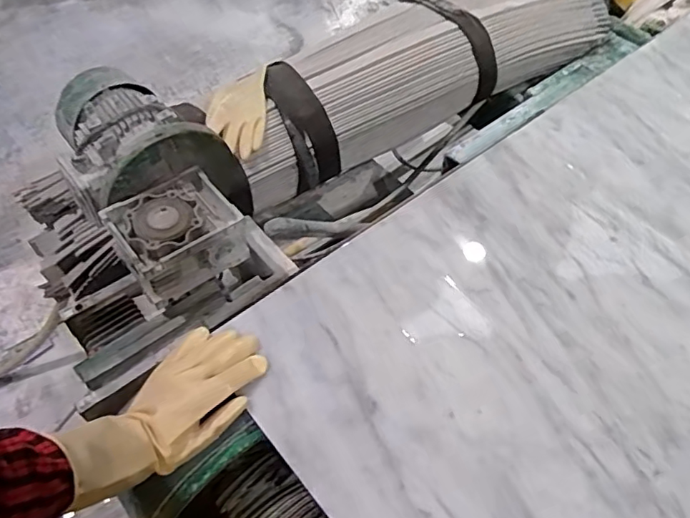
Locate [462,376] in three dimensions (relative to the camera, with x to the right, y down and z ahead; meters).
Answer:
(0.139, 0.139, 0.644)

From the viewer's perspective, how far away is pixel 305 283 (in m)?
0.70

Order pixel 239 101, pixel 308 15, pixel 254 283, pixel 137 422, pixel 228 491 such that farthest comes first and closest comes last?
pixel 308 15, pixel 239 101, pixel 254 283, pixel 228 491, pixel 137 422

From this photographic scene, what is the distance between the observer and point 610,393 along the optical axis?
631 mm

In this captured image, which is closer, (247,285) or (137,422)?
(137,422)

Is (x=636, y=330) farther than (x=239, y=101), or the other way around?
(x=239, y=101)

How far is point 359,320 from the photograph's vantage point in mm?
671

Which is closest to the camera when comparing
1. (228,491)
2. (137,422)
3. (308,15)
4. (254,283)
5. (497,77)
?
(137,422)

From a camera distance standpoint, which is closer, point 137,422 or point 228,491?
point 137,422

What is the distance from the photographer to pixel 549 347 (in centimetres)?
66.4

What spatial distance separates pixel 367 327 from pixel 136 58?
157.2 centimetres

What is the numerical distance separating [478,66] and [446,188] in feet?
1.34

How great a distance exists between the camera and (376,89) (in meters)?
1.04

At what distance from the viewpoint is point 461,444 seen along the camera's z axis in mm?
594

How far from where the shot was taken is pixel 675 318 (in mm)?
691

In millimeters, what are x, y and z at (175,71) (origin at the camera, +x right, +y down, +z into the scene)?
(-581, -643, 1863)

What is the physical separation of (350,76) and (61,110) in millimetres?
509

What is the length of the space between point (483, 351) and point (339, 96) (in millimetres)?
579

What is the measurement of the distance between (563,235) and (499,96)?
1.712 ft

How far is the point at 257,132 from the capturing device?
0.95 m

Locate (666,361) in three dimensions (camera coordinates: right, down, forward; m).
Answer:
(0.388, 0.124, 0.655)

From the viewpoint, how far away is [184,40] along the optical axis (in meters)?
1.95

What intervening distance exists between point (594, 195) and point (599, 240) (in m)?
0.09
